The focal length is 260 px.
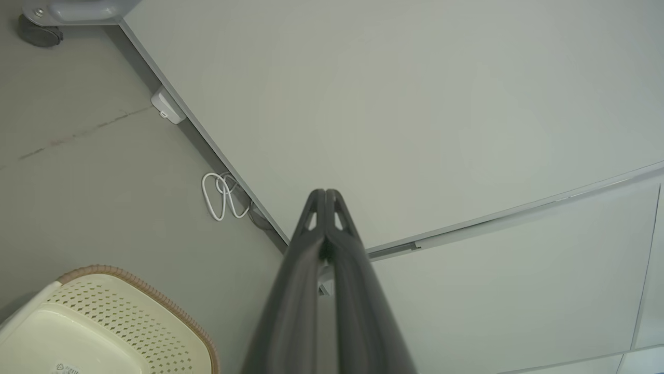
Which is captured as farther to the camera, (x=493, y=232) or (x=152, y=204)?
(x=493, y=232)

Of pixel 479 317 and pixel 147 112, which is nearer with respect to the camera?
pixel 147 112

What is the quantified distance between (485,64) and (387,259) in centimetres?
70.2

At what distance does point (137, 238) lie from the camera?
530mm

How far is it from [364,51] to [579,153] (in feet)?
2.178

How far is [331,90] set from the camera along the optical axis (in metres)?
0.648

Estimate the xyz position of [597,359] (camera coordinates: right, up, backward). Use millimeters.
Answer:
(1332, -904, -1163)

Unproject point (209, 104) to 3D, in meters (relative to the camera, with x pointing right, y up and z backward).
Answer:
(-0.336, 0.206, -0.688)

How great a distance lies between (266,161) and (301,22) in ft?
1.264

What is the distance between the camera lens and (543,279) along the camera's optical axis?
949 millimetres

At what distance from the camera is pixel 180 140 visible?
73.6cm

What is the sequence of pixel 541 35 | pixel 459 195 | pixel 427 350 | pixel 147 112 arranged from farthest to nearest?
pixel 427 350
pixel 459 195
pixel 147 112
pixel 541 35

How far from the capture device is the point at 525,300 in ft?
3.353

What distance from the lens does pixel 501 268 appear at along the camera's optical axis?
3.073ft

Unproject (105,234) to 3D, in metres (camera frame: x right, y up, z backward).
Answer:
(-0.441, -0.106, -0.474)

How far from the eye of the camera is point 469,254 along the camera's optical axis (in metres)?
0.912

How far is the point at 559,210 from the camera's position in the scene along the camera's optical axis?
78.2cm

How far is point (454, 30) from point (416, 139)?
27.0cm

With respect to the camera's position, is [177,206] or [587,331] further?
[587,331]

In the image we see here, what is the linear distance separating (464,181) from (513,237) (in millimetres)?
309

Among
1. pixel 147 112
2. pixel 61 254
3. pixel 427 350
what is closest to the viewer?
pixel 61 254

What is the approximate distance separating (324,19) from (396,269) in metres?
0.867

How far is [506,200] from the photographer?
2.570 feet
